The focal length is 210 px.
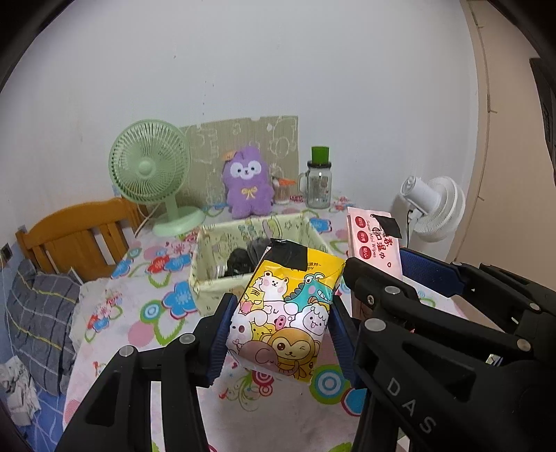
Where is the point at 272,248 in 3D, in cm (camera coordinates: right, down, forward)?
(-0.5, 0.3, 12.8)

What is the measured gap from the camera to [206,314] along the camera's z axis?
26.9 cm

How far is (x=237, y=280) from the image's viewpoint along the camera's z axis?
0.817ft

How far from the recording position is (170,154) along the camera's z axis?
0.41m

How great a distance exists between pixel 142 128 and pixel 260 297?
0.48m

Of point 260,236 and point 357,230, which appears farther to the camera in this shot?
point 260,236

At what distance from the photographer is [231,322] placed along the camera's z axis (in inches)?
3.83

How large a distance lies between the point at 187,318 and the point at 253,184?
404mm

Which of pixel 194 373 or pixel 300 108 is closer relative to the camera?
pixel 194 373

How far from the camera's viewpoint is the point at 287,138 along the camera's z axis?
64.4 centimetres

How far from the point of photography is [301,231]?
39.8cm

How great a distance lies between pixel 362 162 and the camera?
2.416 ft

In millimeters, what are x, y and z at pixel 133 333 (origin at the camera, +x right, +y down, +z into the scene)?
(-248, 154, 276)

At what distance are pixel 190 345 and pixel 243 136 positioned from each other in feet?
2.19

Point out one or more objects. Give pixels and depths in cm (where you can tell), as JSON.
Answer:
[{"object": "pale green fabric basket", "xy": [215, 275]}, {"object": "green desk fan", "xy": [153, 174], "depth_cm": 40.8}, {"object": "yellow tissue pack", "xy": [288, 309], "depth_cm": 10.0}, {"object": "purple plush toy", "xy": [247, 183], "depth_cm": 58.2}, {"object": "cardboard panel", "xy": [243, 139], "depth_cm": 61.9}, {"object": "green lid", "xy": [320, 154], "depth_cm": 56.2}]

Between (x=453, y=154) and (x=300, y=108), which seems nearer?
(x=300, y=108)

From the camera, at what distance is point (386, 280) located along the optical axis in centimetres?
9.2

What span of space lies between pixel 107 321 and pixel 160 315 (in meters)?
0.12
